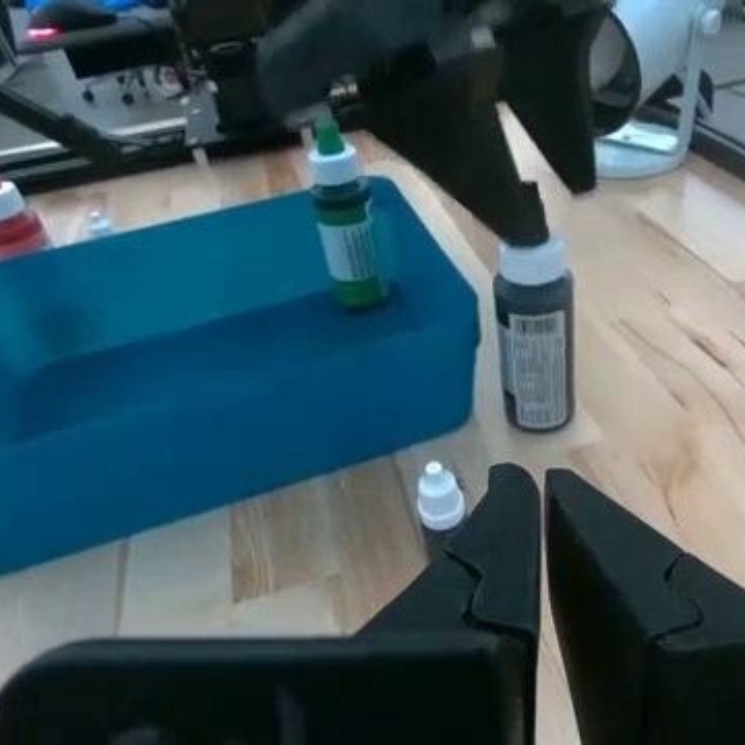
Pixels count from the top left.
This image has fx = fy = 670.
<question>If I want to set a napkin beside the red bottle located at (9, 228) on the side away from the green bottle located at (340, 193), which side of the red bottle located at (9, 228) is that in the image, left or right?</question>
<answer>Left.</answer>
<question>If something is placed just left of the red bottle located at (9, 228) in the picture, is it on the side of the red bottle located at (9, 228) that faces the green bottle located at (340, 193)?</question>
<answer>No.</answer>
